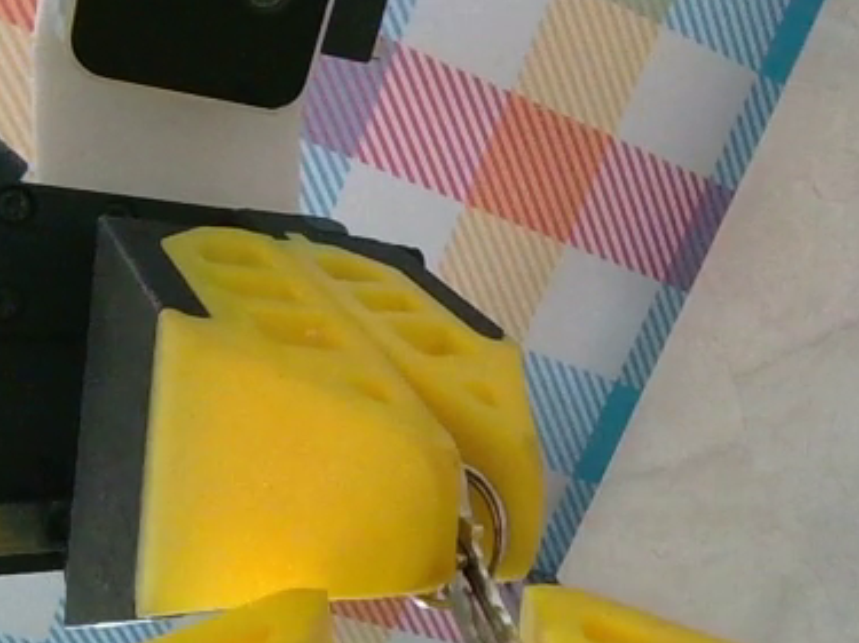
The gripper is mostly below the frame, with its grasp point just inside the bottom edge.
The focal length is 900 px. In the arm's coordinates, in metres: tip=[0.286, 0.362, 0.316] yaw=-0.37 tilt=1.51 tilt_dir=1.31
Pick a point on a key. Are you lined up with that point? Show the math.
Key: at (482, 607)
Spot straight below the gripper: (422, 632)
Gap right in the picture ≈ 0.008 m
Gap up in the picture ≈ -0.001 m
Picture right, in the arm's axes = (cos(yaw), sin(yaw)) = (cos(-0.37), sin(-0.37)) = (0.932, -0.362)
Picture up, in the arm's axes = (-sin(yaw), cos(yaw)) = (0.362, 0.932)
Move = gap right × picture right + gap up × picture up = 0.008 × (0.932, -0.362) + (-0.001) × (0.362, 0.932) = (0.007, -0.004) m
Goal = tip + move = (0.286, 0.362) + (0.007, -0.004) = (0.293, 0.358) m
Length of the move = √(0.007² + (-0.004)²) = 0.008 m
Lined up (within 0.02 m)? 0.008 < 0.02, so yes
